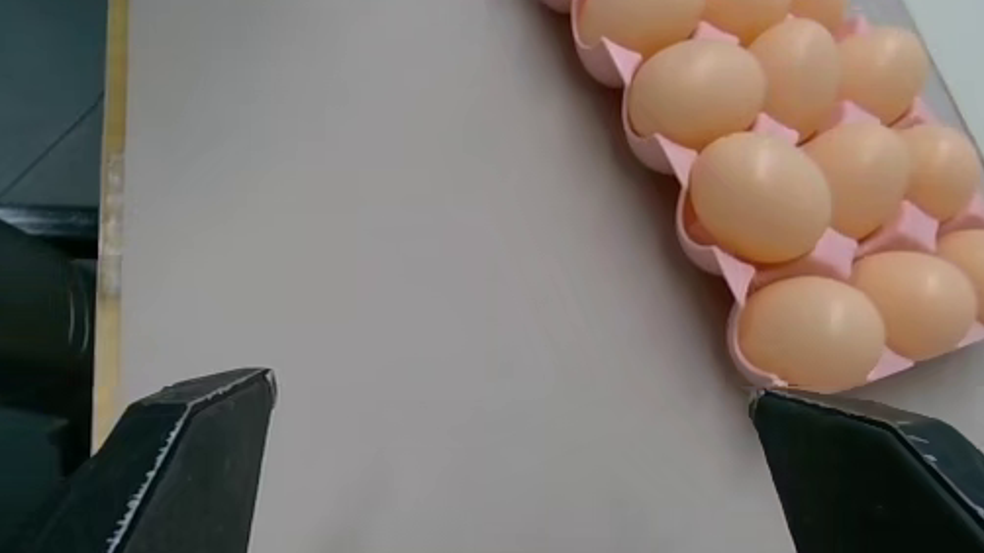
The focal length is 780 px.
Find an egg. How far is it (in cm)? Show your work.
Position in the image: (808, 330)
Edge pixels: (749, 299), (877, 363)
Apparent span = sqrt((877 - 749)^2 + (363 - 299)^2) = 143 px
Physical span ≈ 4.3 cm
Depth = focal length * physical span / apparent span = 780 * 4.3 / 143 = 23.5 cm
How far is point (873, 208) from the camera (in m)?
0.27
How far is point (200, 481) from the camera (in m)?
0.08
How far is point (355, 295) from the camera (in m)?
0.25
